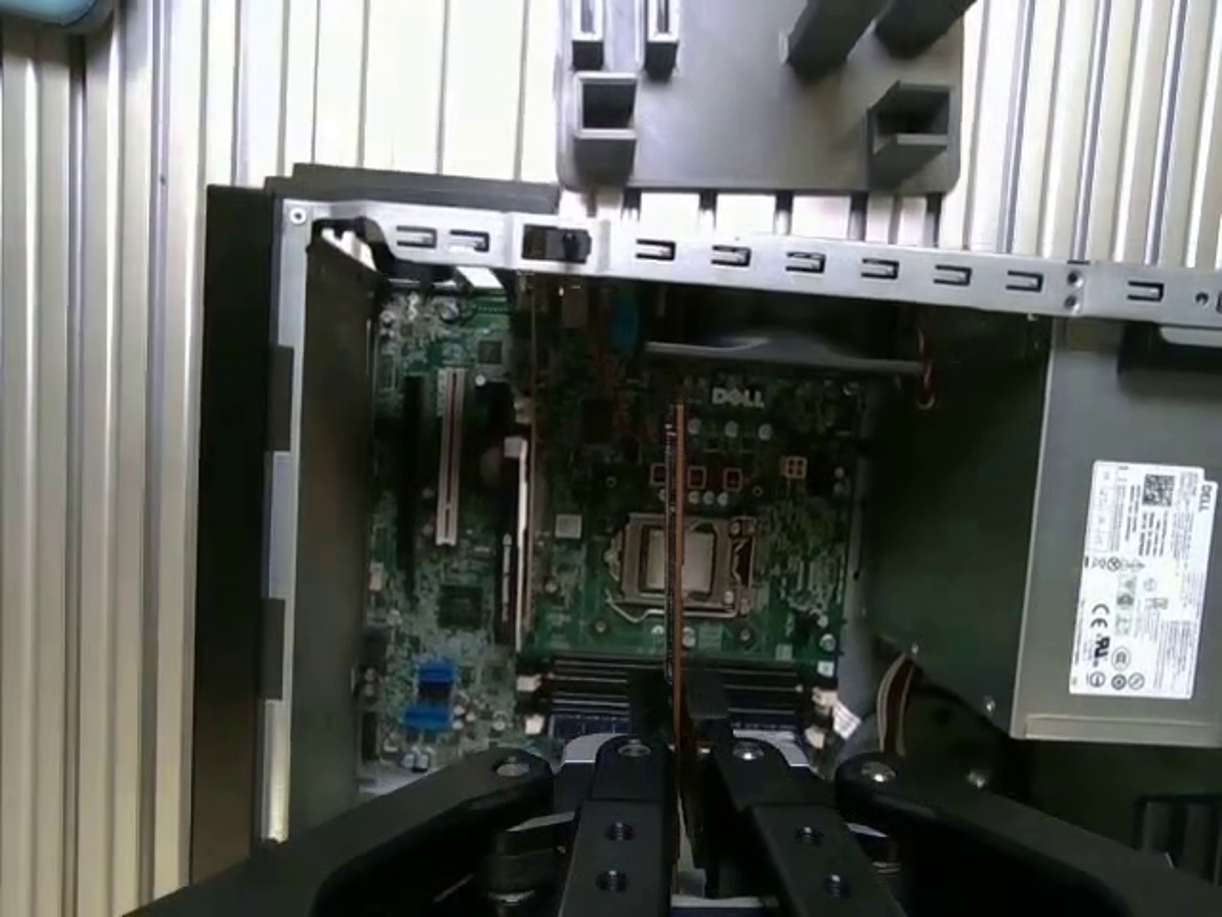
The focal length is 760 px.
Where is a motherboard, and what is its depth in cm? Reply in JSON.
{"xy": [524, 405], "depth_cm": 31.6}
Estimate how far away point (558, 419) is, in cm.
37.9
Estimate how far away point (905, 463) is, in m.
0.347
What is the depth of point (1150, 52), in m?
0.386
